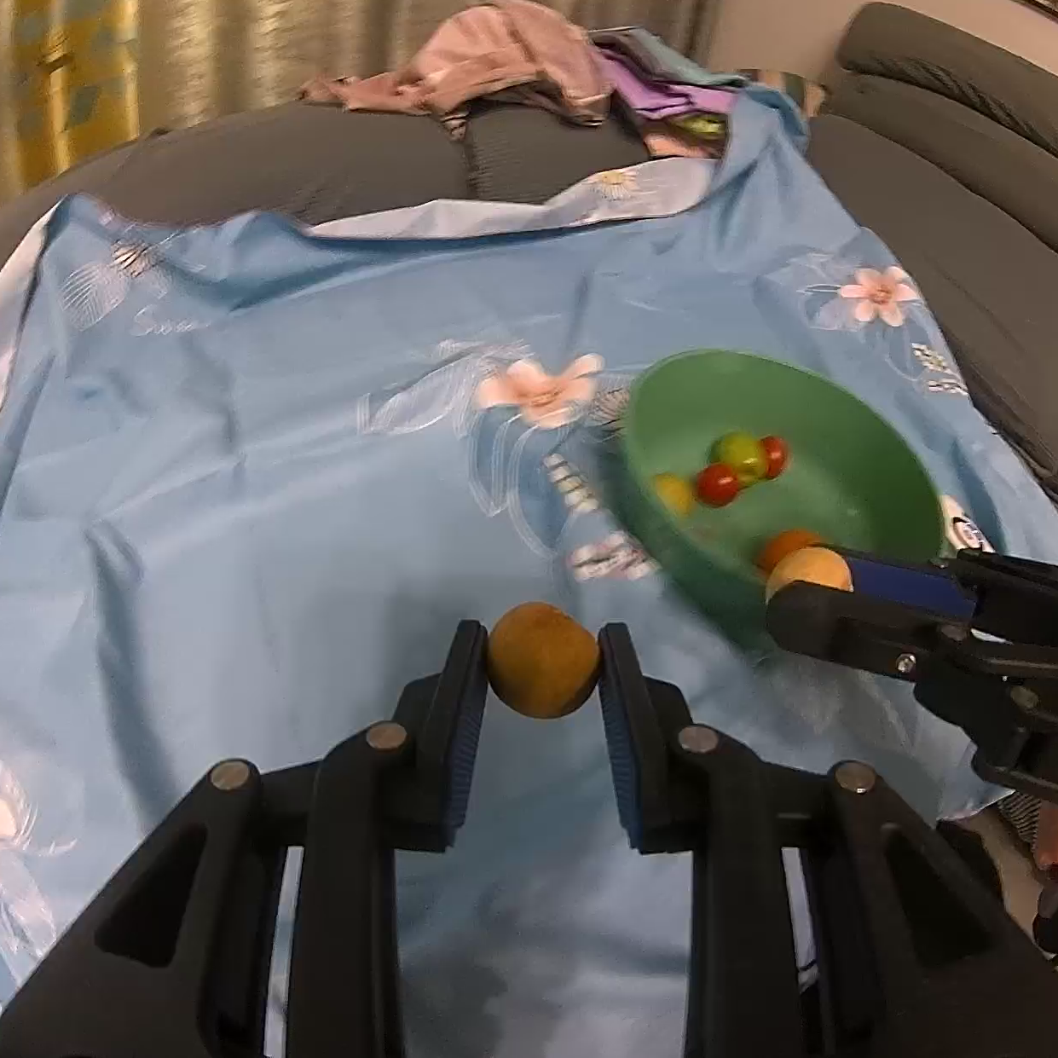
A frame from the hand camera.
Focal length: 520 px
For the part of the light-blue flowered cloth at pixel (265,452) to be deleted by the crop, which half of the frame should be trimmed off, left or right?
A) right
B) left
B
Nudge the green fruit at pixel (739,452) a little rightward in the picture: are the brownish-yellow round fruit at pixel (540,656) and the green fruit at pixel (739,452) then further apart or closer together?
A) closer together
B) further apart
B
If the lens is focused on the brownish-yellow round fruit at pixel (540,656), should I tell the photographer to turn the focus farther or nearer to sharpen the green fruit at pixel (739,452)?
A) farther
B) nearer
A
